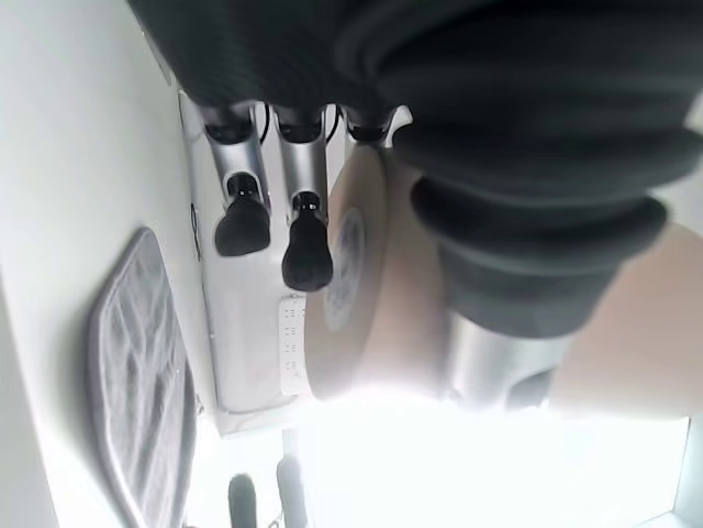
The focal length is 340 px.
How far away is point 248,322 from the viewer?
0.714 m

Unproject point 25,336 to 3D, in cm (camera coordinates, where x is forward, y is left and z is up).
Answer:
(14.9, 14.6, -2.4)

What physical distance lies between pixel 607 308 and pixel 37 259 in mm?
234

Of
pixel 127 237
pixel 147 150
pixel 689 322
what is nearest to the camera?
pixel 689 322

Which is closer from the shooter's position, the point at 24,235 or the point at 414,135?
the point at 414,135

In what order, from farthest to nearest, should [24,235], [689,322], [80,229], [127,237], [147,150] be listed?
[147,150] > [127,237] > [80,229] > [24,235] > [689,322]

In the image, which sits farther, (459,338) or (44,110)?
(44,110)

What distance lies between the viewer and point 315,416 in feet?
2.581

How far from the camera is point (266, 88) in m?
0.074

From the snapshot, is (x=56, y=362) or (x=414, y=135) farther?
(x=56, y=362)

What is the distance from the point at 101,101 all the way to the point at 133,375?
20.6 centimetres

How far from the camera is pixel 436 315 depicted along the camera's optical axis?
0.091 metres

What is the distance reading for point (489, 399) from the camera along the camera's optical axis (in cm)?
8.8

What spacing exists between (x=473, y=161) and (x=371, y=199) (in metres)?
0.049

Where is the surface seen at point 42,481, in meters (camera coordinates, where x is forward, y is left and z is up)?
(0.152, 0.143, -0.091)

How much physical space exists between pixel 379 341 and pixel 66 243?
0.196 meters

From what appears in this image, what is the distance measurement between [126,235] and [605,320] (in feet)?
1.080

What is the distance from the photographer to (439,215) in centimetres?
6.7

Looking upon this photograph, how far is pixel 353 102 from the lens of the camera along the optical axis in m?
0.075

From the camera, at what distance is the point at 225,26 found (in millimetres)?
61

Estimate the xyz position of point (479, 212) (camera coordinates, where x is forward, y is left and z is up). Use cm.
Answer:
(6.1, -2.1, 1.2)

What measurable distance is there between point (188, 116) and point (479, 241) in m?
0.722

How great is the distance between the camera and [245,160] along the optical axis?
4.27 inches
